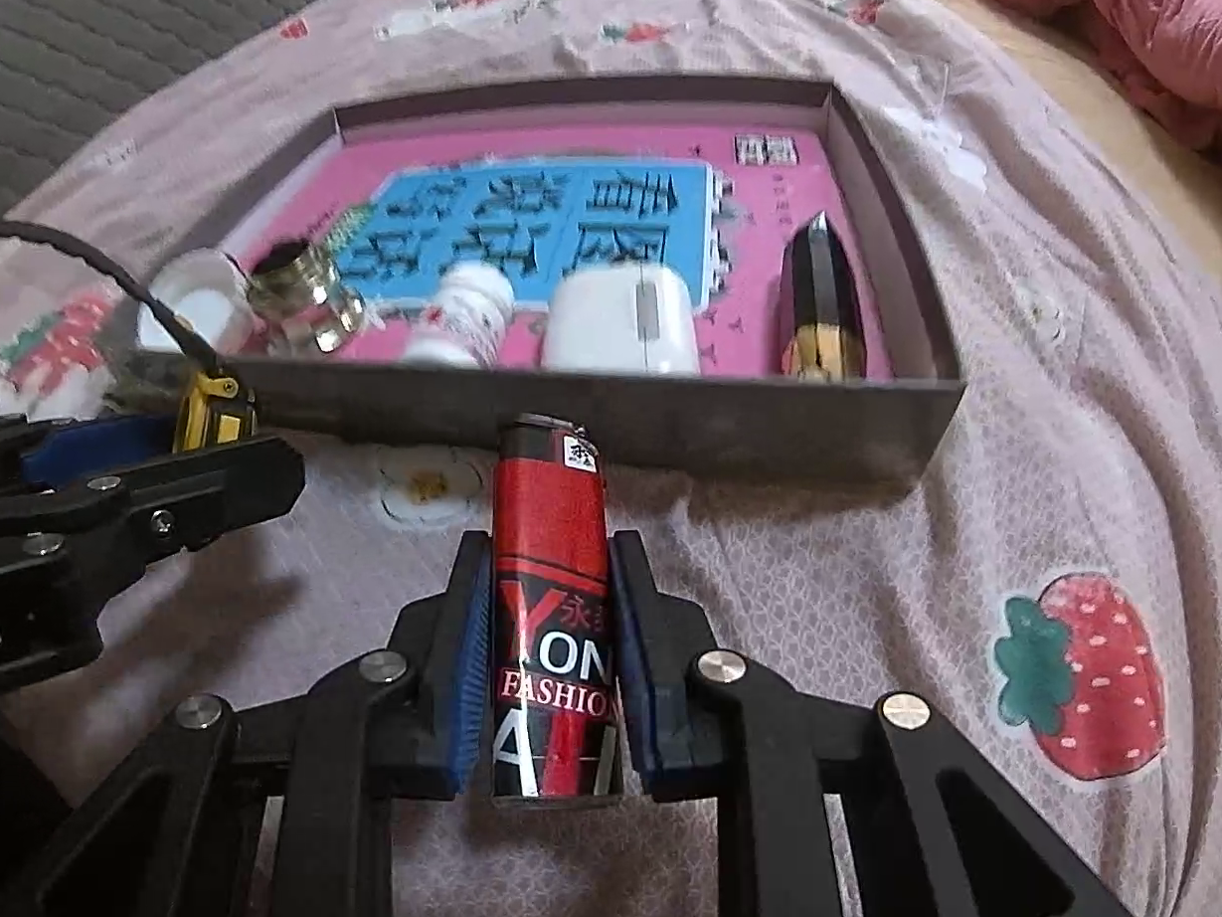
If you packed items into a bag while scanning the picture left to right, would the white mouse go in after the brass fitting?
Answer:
yes
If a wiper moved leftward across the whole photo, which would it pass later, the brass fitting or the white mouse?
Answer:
the brass fitting
